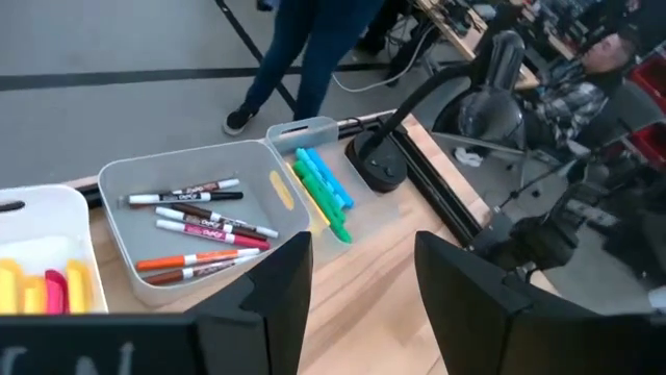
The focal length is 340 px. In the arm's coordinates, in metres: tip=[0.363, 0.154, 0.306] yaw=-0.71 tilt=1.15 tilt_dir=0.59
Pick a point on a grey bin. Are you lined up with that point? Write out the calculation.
Grey bin: at (187, 156)
Spot straight below the gripper: below the picture
Gap right in the picture: about -0.071 m
Gap up in the picture: about 0.224 m
Picture right, in the arm's axes = (cos(yaw), sin(yaw)) = (cos(-0.71), sin(-0.71)) = (0.758, -0.652)
Picture up, in the arm's axes = (-sin(yaw), cos(yaw)) = (0.652, 0.758)
Move = gap right * picture right + gap up * picture up = -0.071 * (0.758, -0.652) + 0.224 * (0.652, 0.758) = (0.092, 0.216) m
New position = tip + move = (0.363, 0.154) + (0.092, 0.216) = (0.455, 0.370) m
Length of the move = sqrt(0.092^2 + 0.216^2) = 0.235 m
Lined up (within 0.02 m)? 0.235 >= 0.02, so no
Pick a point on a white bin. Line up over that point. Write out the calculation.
White bin: at (72, 208)
Spot straight below the gripper: below the picture
Gap right in the picture: about -0.145 m
Gap up in the picture: about 0.134 m
Picture right, in the arm's axes = (cos(yaw), sin(yaw)) = (cos(-0.71), sin(-0.71)) = (0.758, -0.652)
Picture up, in the arm's axes = (-sin(yaw), cos(yaw)) = (0.652, 0.758)
Move = gap right * picture right + gap up * picture up = -0.145 * (0.758, -0.652) + 0.134 * (0.652, 0.758) = (-0.023, 0.196) m
New position = tip + move = (0.363, 0.154) + (-0.023, 0.196) = (0.340, 0.350) m
Length of the move = sqrt((-0.023)^2 + 0.196^2) = 0.197 m
Lined up before moving (within 0.02 m)? 0.197 >= 0.02, so no
